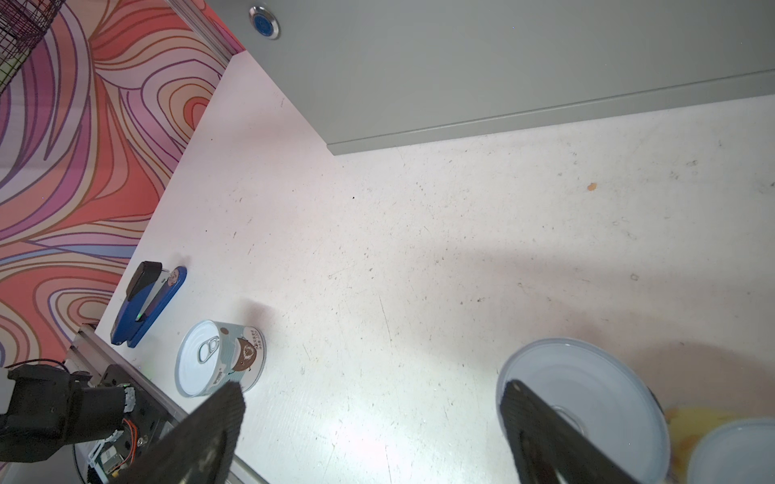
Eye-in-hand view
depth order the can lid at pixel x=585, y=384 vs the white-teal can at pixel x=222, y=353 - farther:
The white-teal can.
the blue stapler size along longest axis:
140 millimetres.
